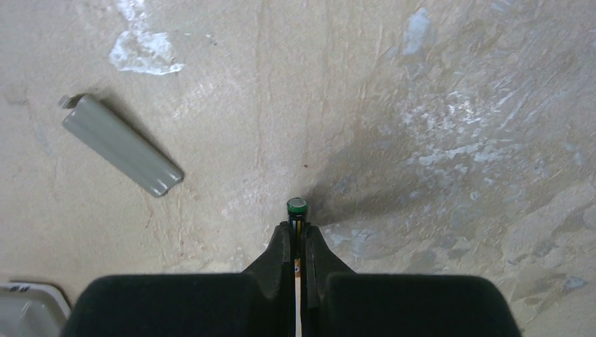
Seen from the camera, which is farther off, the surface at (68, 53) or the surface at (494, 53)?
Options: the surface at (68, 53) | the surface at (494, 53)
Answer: the surface at (68, 53)
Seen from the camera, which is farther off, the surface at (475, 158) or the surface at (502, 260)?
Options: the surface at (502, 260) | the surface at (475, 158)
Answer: the surface at (502, 260)
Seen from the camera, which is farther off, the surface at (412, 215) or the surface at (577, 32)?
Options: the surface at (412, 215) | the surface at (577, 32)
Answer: the surface at (412, 215)
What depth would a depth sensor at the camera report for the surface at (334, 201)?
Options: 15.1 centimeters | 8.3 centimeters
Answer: 15.1 centimeters
